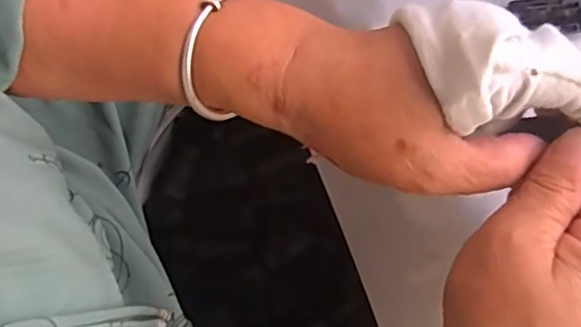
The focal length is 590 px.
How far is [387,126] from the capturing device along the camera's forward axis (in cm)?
21.4

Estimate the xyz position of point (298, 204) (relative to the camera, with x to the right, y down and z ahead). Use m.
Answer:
(0.007, 0.032, 0.482)

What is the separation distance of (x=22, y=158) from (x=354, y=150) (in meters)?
0.142

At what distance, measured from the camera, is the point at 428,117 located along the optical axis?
20.9 cm

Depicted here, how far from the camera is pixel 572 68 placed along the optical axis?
0.687ft

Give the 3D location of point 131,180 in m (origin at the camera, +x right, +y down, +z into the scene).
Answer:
(-0.117, 0.011, 0.455)

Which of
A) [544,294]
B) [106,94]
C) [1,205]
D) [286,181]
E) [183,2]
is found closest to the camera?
[544,294]

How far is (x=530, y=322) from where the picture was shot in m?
0.210

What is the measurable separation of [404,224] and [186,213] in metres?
0.245

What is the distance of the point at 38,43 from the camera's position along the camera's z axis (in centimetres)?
26.6

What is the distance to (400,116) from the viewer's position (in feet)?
0.694

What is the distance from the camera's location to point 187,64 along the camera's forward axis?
246 mm

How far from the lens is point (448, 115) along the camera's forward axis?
206mm

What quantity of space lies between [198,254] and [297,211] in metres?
0.087

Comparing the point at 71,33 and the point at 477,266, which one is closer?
the point at 477,266

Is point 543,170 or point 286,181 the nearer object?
point 543,170

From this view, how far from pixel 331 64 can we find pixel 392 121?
34 mm

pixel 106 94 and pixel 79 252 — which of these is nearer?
pixel 79 252

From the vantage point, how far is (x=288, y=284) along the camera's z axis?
49.0 cm

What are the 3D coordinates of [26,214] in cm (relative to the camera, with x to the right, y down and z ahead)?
(-9.8, 1.8, 23.3)

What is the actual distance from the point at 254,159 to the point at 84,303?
0.856 ft

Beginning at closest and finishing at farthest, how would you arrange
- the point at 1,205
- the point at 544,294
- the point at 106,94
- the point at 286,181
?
the point at 544,294, the point at 1,205, the point at 106,94, the point at 286,181

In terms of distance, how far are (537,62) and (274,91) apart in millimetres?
99
